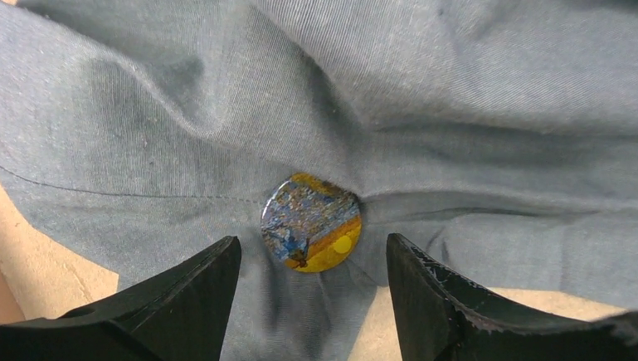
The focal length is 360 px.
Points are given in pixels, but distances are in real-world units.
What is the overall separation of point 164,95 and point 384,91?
2.57 inches

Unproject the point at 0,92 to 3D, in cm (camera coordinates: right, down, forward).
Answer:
(-10.8, -3.0, 12.4)

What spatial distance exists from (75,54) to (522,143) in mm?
148

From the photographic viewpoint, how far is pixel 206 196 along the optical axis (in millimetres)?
151

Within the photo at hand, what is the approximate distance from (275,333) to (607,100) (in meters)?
0.151

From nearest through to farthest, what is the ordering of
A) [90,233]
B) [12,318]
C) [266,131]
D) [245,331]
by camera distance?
1. [266,131]
2. [90,233]
3. [245,331]
4. [12,318]

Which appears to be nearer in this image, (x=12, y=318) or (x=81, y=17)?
(x=81, y=17)

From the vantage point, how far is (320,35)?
7.7 centimetres

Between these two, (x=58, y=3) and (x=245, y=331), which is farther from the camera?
(x=245, y=331)

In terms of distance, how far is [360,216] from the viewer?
0.157m

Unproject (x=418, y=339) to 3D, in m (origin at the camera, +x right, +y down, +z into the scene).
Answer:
(0.027, 0.043, 0.095)

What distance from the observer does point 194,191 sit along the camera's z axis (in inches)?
5.78

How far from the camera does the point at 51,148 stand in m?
0.124

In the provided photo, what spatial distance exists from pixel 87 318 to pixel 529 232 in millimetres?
160

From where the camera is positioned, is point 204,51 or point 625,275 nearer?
point 204,51

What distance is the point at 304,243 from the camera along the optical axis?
156 mm

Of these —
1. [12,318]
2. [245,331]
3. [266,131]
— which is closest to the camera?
[266,131]

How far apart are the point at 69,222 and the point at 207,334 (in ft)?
0.256

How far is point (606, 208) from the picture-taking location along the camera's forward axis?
5.09 inches

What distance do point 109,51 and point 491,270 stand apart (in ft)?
0.549

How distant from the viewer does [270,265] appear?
0.165 meters

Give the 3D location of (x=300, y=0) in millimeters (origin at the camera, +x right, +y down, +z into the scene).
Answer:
(-4, -37, 73)

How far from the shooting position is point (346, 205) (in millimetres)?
156
